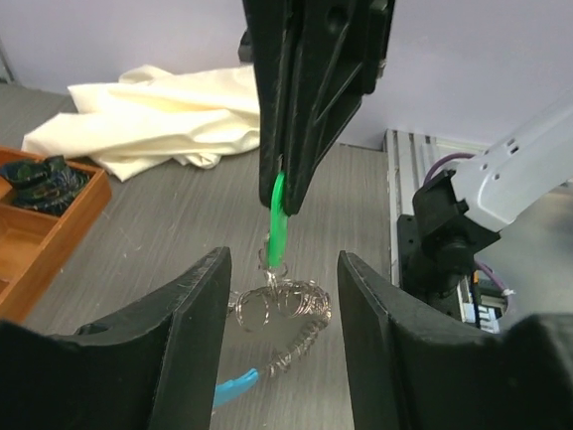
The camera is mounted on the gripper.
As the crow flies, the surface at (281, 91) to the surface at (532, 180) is 280 millimeters.
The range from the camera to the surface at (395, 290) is 101 millimeters.
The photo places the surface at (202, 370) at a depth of 101 millimeters.
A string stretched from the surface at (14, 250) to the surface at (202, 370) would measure 471 millimeters.
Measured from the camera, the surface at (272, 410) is 379 millimeters away.
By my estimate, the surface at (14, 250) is 462 millimeters from the camera.
